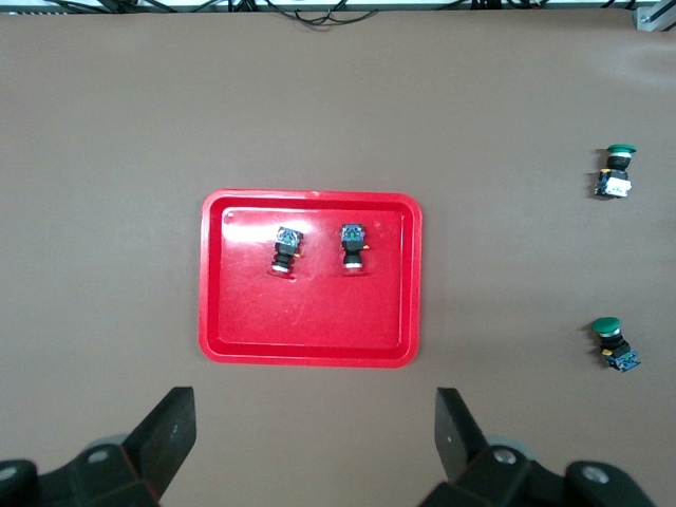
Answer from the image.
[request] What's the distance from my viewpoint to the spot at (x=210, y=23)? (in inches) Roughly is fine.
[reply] Looks like 26 inches.
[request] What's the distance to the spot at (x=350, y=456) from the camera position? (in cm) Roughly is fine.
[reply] 65 centimetres or so.
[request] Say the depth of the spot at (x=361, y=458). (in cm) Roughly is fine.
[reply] It's 65 centimetres away.
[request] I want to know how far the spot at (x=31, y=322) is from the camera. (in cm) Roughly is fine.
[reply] Roughly 65 centimetres from the viewpoint.
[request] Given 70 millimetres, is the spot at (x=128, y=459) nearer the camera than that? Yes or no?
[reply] No.
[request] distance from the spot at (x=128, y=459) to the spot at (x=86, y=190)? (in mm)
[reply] It comes to 666 millimetres.
